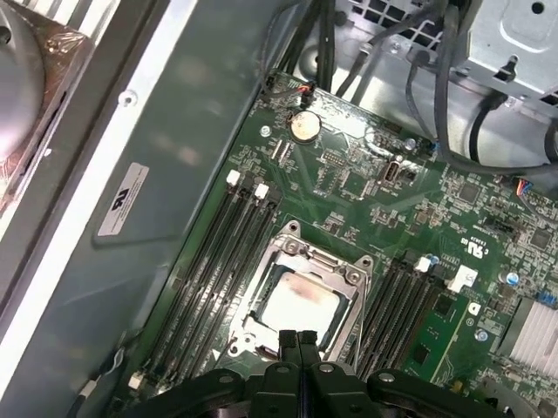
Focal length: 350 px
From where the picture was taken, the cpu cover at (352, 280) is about 9.1 inches away.
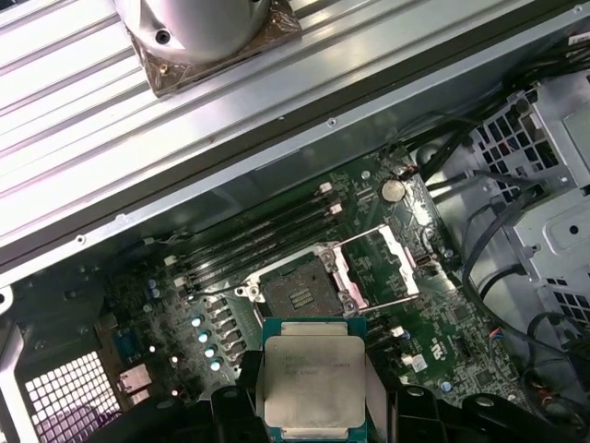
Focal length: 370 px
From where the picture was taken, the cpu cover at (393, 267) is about 12.7 inches away.
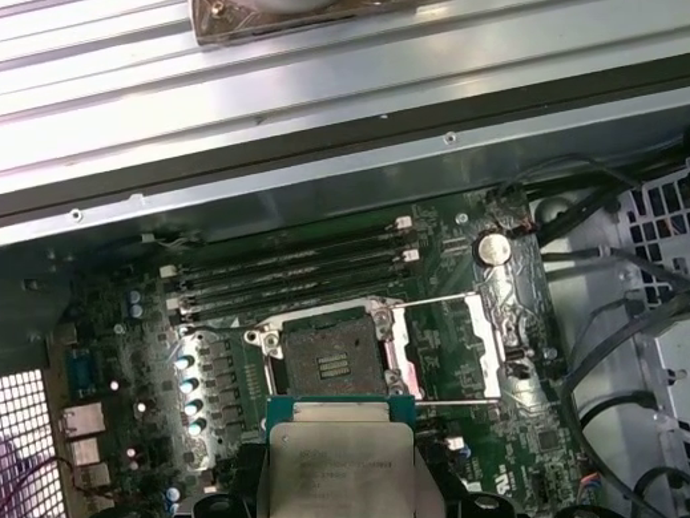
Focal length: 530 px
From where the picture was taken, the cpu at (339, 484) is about 6.1 inches away.
